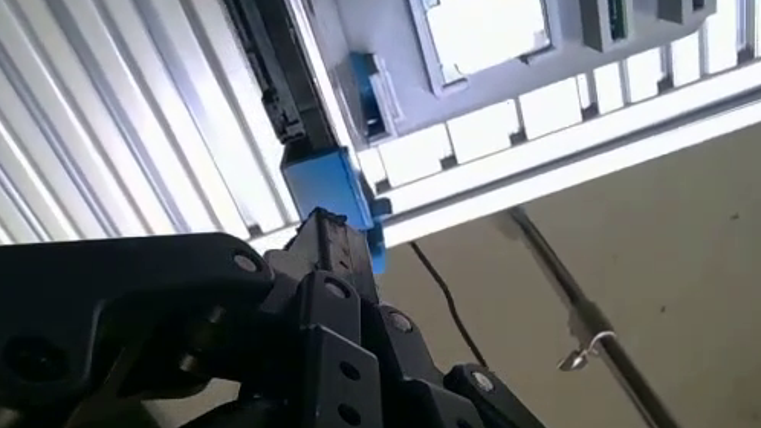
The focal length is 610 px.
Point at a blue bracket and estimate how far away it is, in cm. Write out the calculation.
Pixel: (323, 181)
Endpoints: (305, 159), (384, 256)
Apparent size = sqrt((384 - 305)^2 + (256 - 159)^2) = 125 px
Real size ≈ 3.7 cm
Depth = focal length * real size / apparent size = 610 * 3.7 / 125 = 18.1 cm
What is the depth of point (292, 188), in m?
0.175
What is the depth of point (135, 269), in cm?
9.5
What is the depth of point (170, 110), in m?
0.322
